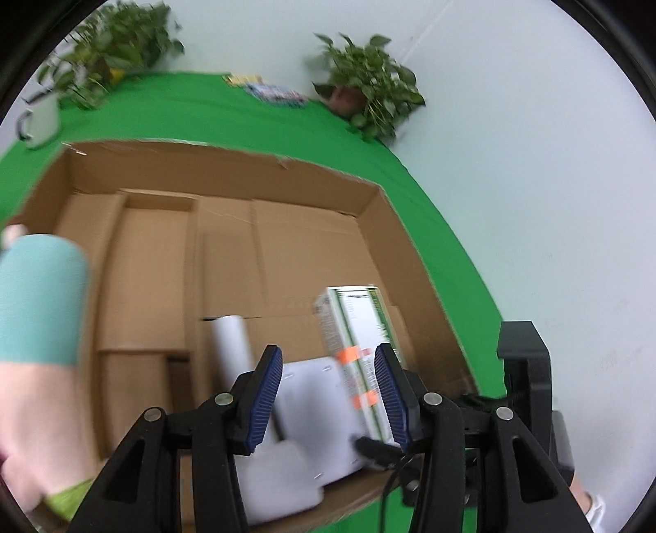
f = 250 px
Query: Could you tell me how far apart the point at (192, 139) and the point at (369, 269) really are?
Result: Roughly 362 millimetres in a straight line.
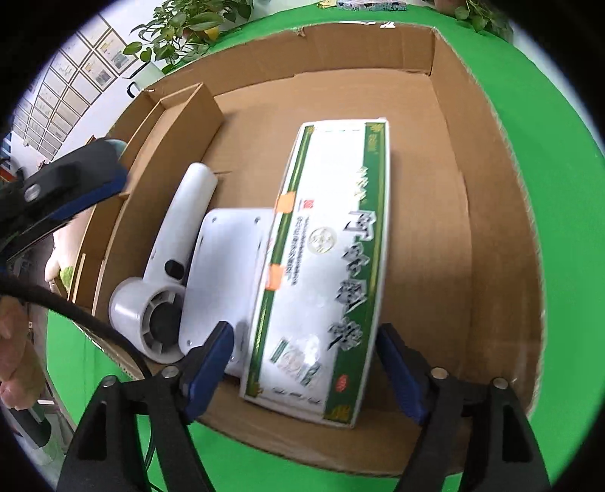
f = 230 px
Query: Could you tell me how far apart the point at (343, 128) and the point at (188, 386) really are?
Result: Roughly 156 millimetres in a straight line.
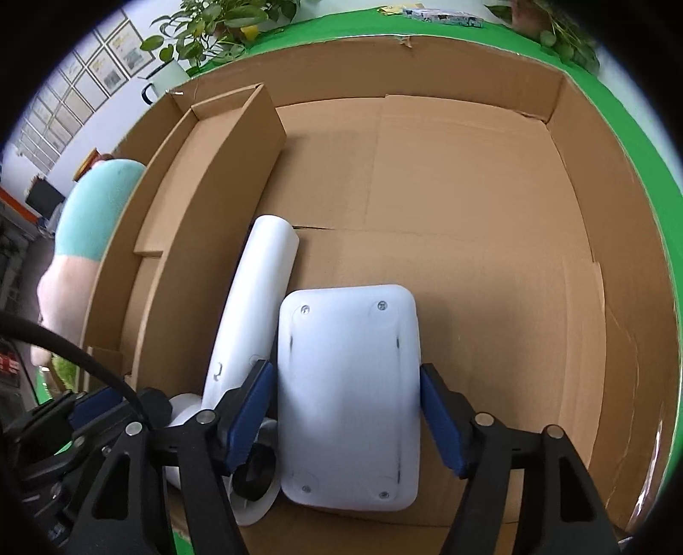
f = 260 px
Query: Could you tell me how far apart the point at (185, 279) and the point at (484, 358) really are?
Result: Roughly 161 millimetres in a straight line.
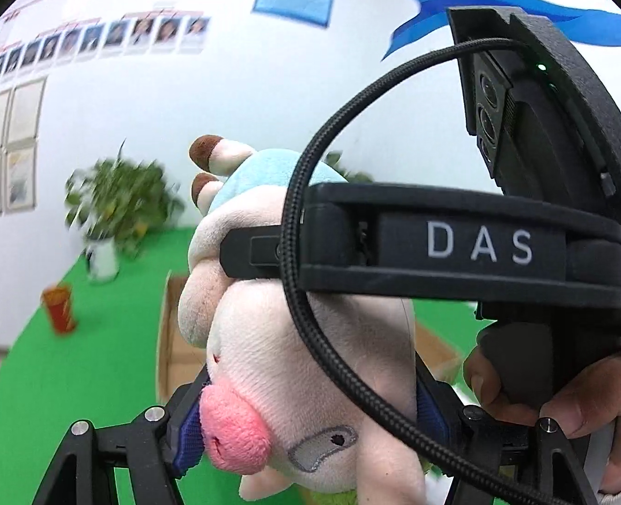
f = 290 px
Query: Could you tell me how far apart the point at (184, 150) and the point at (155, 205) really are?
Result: Roughly 318 millimetres in a straight line.
